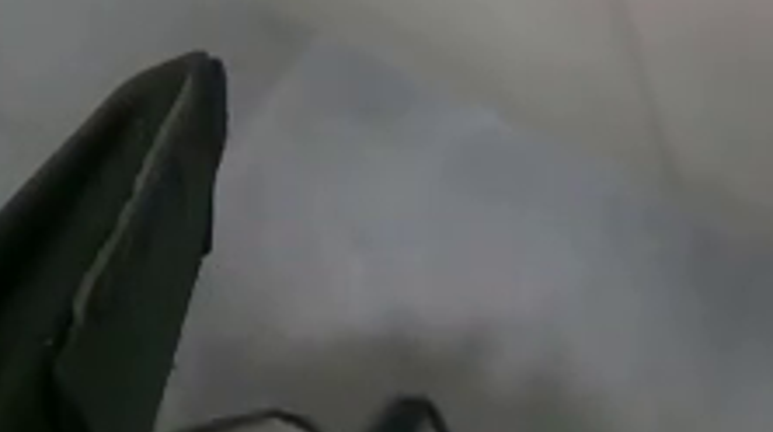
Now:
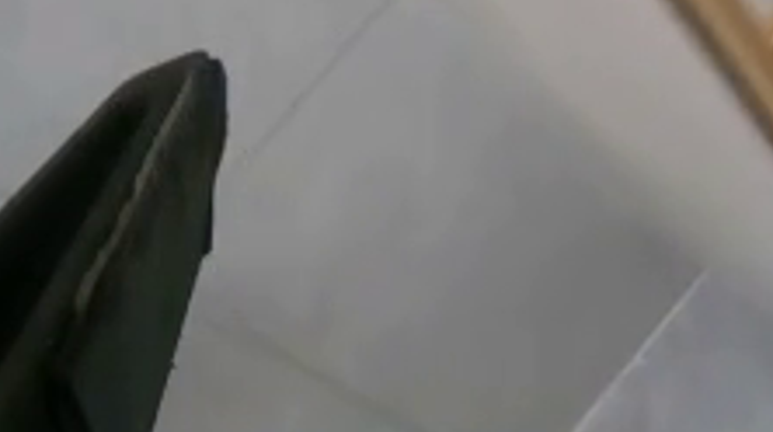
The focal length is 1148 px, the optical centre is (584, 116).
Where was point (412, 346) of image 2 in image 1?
[63, 83]
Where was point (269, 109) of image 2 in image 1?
out of view
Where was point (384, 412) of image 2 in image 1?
[38, 144]
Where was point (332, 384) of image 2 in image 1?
out of view
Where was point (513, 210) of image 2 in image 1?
out of view
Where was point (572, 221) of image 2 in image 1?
out of view
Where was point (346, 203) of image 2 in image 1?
out of view
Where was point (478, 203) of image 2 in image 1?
out of view
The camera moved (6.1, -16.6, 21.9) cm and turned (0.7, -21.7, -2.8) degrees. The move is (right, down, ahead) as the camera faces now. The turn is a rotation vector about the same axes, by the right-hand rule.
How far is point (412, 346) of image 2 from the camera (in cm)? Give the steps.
Same point in image 1: (63, 83)
Lens distortion: small
With the camera's turn undone = (63, 83) rotated by (-0.7, 21.7, 2.8) degrees = (531, 86)
Shift in y = 86 - 346 = -260 px
Pixels from centre = 86 - 116 = -30 px
Depth = (focal length * move down - pixels from centre * move ahead) / shift = (1148 * (-16.6) - (-30) * 21.9) / (-260) = (-19056.8 - (-657)) / (-260) = -18399.8 / (-260) = 70.8 cm
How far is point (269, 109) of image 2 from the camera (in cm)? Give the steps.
Same point in image 1: out of view, so can't triangulate
Depth by eye ~ 55.9 cm
